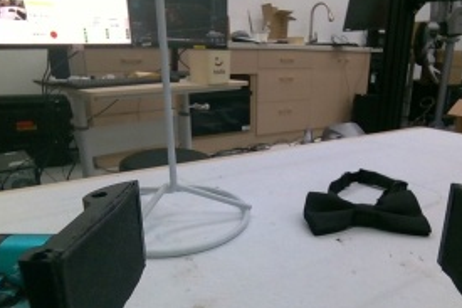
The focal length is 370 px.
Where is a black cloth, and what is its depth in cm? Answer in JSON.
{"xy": [333, 214], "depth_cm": 29.7}
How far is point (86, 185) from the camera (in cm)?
38.6
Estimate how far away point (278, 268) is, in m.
0.24
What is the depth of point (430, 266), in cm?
24.8
